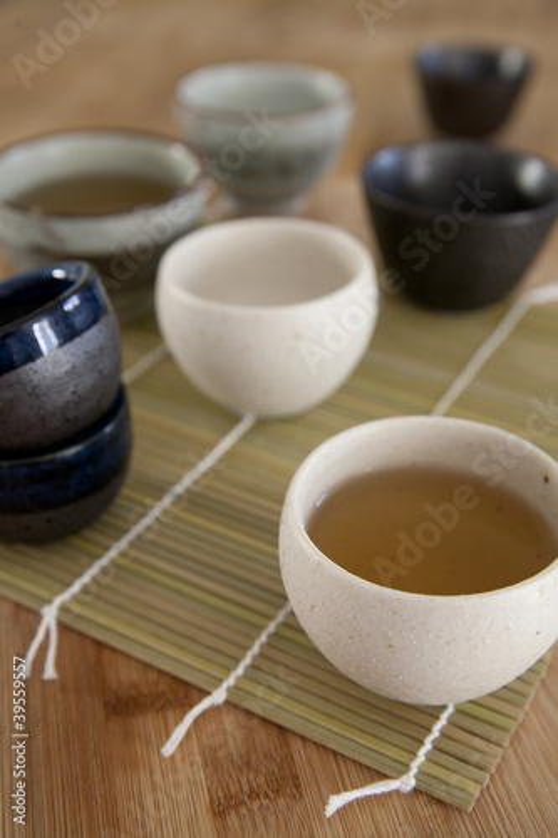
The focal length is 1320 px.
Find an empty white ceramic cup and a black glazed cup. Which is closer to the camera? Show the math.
Empty white ceramic cup: pixel (267, 312), depth ≈ 47.5 cm
Black glazed cup: pixel (471, 86), depth ≈ 72.6 cm
Compare the depths: 47.5 < 72.6
Closer to the camera: empty white ceramic cup
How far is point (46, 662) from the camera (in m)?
0.419
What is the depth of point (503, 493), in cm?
41.7
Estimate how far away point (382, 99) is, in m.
0.803
